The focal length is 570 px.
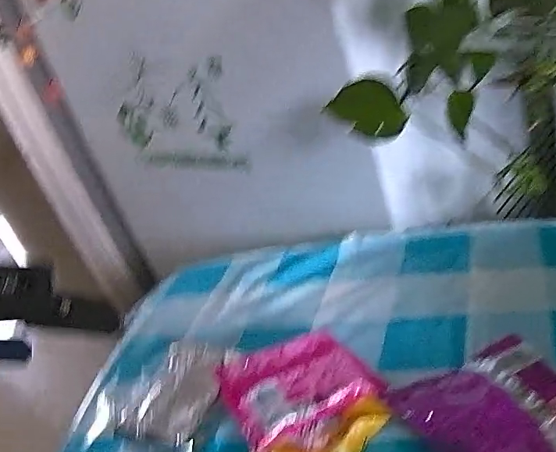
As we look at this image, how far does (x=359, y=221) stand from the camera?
0.509 metres

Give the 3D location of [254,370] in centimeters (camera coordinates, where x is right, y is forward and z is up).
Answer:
(-1.4, 33.9, -8.5)

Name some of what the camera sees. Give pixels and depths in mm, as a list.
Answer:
- pink packet [294,382]: 325 mm
- blue-and-white checked cloth [419,265]: 442 mm
- purple packet [521,429]: 239 mm

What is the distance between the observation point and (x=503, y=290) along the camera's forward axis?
0.386 m

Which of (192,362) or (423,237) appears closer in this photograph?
(192,362)

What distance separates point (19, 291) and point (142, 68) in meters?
0.437

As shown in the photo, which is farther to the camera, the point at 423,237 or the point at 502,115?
the point at 502,115

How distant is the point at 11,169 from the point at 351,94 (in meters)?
0.731

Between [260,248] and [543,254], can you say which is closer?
[543,254]

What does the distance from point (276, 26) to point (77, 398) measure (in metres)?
0.724

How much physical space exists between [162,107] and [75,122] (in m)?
0.251

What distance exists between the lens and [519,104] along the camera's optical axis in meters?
0.625

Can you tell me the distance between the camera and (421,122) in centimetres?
48.9

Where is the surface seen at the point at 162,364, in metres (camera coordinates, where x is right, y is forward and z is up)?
(-0.089, 0.425, -0.102)

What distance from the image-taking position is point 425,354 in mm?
350

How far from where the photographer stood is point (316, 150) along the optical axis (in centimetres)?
49.4

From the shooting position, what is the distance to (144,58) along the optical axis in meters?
0.583

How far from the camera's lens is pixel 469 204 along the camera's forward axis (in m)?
0.566
